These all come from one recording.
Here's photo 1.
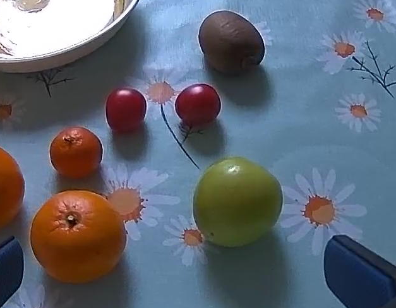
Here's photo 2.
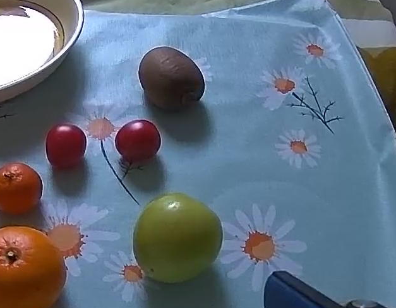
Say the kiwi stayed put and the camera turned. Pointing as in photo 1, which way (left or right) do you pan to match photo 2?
right
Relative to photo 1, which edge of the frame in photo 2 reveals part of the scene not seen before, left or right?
right
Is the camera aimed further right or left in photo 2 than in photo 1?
right
